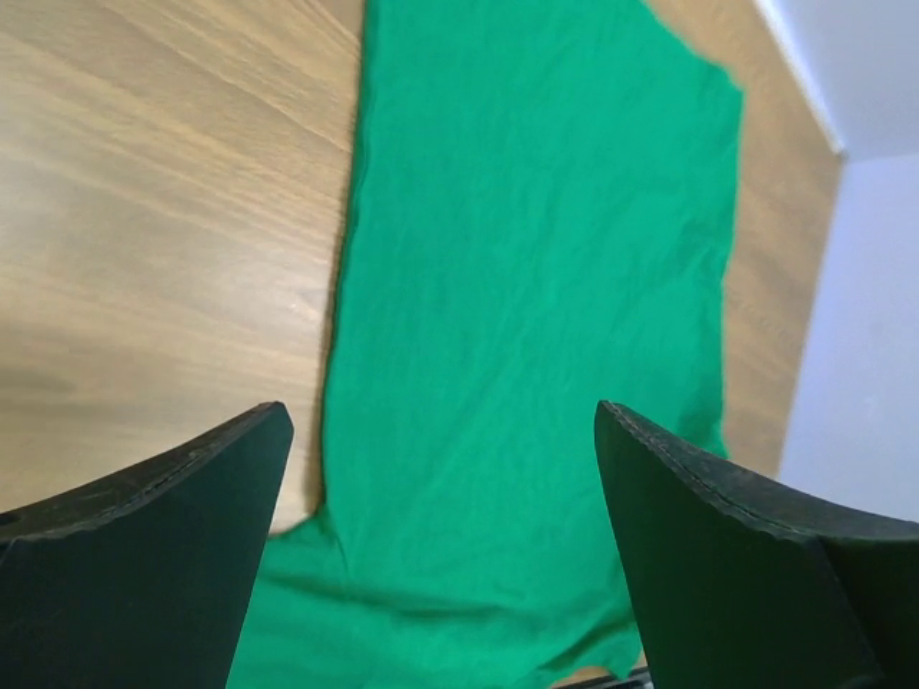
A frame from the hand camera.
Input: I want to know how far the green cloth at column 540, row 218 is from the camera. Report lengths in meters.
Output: 0.391 metres or so.
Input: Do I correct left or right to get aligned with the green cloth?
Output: I'm going with right.
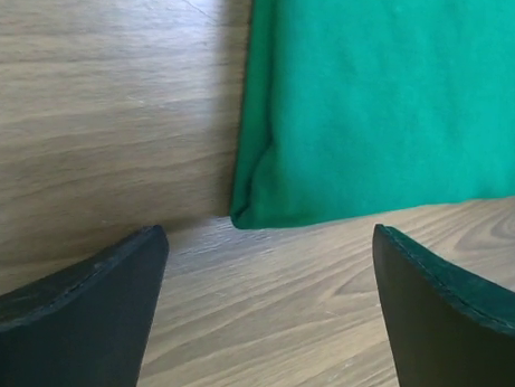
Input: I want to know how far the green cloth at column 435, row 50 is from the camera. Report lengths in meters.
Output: 0.182 metres or so.
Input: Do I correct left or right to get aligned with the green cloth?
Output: I'm going with right.
